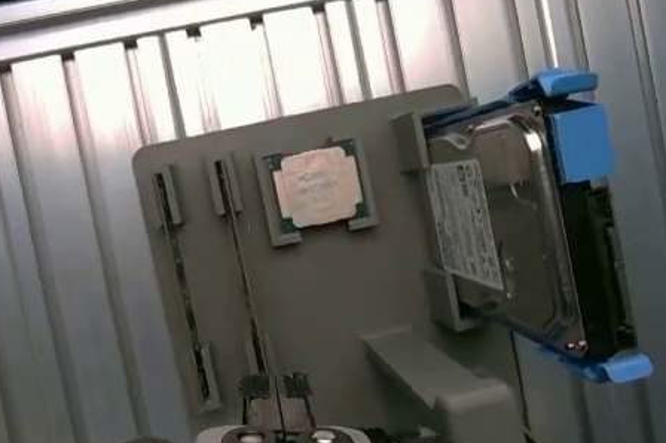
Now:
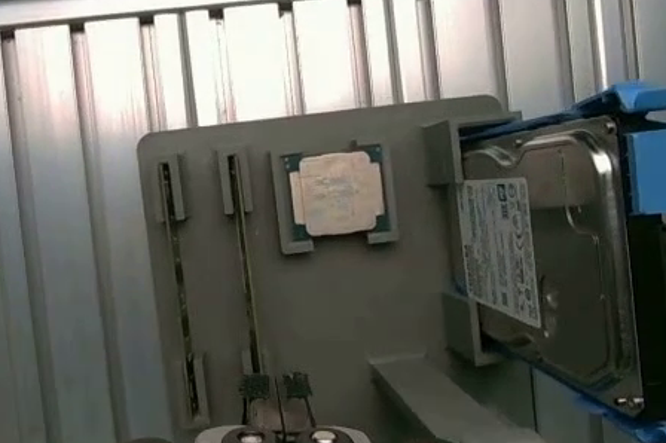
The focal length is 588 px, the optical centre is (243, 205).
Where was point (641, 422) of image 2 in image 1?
[588, 362]
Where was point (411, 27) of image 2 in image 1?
[373, 28]
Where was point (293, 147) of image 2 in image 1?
[274, 148]
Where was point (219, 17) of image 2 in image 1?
[197, 34]
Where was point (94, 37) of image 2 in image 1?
[84, 64]
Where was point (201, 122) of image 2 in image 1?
[188, 133]
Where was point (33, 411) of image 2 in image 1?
[59, 410]
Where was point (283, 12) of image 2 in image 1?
[255, 25]
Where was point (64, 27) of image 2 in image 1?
[56, 57]
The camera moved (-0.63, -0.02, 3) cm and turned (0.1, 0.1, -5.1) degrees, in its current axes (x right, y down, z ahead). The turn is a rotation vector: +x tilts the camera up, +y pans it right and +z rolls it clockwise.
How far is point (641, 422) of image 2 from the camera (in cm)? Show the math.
Match in image 1: (588, 362)
Lens distortion: small
With the camera's turn undone = (588, 362) rotated by (-0.1, -0.1, 5.1) degrees = (571, 393)
Parallax in x = 571 − 641 = -70 px
Pixels from centre = 571 − 243 = 328 px
Depth = (focal length × move right − pixels from centre × move ahead) / parallax = (588 × (-0.63) − 328 × 3) / (-70) = (-370.44 − 984) / (-70) = -1354.44 / (-70) = 19.3 cm
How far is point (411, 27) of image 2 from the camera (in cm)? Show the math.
Match in image 1: (373, 28)
Lens distortion: small
With the camera's turn undone = (373, 28) rotated by (-0.1, -0.1, 5.1) degrees = (387, 41)
Parallax in x = 387 − 411 = -24 px
Pixels from centre = 387 − 243 = 144 px
Depth = (focal length × move right − pixels from centre × move ahead) / parallax = (588 × (-0.63) − 144 × 3) / (-24) = (-370.44 − 432) / (-24) = -802.44 / (-24) = 33.4 cm
